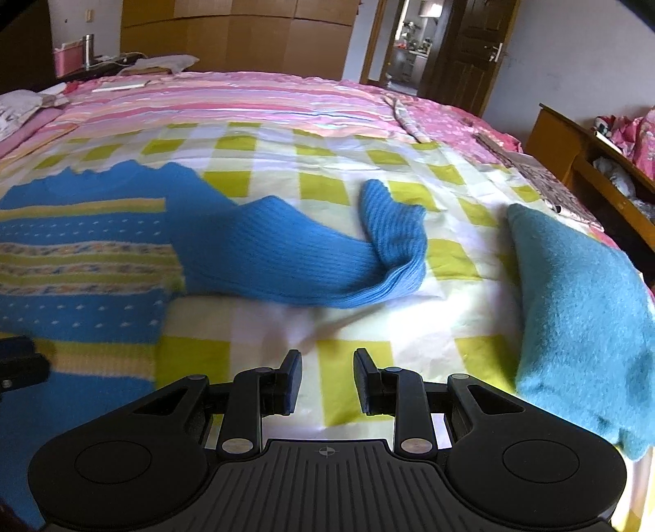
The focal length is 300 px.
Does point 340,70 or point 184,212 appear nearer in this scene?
point 184,212

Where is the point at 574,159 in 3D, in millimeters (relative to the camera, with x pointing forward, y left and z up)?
(967, -1129, 563)

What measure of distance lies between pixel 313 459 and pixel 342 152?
0.461 m

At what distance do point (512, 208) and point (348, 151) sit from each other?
0.881 feet

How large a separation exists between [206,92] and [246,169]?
1.802 feet

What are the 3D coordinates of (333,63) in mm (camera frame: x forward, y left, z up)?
(1822, -36, 1609)

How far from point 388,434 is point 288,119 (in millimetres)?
569

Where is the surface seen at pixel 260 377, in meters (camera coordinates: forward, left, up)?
(0.092, 0.021, -0.030)

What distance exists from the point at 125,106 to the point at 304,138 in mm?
548

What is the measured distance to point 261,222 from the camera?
0.235 m

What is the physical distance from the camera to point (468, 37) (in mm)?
1859

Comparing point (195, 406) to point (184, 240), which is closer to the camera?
point (195, 406)

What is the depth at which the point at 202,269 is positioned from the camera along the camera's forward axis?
0.215m

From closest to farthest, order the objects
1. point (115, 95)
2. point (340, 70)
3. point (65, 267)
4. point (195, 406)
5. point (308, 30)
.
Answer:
point (195, 406)
point (65, 267)
point (115, 95)
point (308, 30)
point (340, 70)

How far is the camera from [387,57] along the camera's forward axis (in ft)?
10.889

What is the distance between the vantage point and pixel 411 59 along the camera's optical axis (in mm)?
4633

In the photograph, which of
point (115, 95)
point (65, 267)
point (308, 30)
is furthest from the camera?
point (308, 30)

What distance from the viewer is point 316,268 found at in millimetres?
240

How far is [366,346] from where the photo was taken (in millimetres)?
210

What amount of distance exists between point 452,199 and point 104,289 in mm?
422

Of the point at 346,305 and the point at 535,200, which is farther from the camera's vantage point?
the point at 535,200

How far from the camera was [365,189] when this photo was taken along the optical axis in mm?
332

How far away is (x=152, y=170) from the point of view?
296 mm
